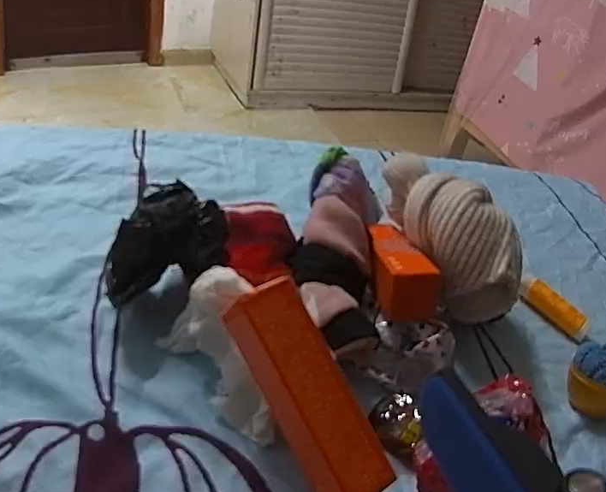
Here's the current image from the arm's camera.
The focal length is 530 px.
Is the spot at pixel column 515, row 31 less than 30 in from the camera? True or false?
False
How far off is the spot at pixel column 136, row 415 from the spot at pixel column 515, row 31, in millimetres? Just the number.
1877
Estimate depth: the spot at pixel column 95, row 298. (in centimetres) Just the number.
25.5
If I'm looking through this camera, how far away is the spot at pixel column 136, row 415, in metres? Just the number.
0.207
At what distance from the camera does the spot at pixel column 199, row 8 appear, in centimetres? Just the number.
247.6
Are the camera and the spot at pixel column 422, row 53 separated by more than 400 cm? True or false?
False
